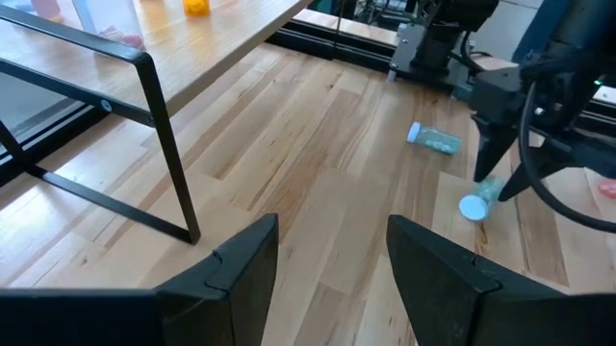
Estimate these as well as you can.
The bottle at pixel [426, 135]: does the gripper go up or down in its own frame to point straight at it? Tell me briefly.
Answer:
You'd move down.
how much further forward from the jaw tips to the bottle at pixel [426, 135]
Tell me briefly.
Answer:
The bottle at pixel [426, 135] is 11.8 inches ahead.
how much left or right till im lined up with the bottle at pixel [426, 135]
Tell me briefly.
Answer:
Maybe 5.5 inches right.
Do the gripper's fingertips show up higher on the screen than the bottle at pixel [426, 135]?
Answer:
No.
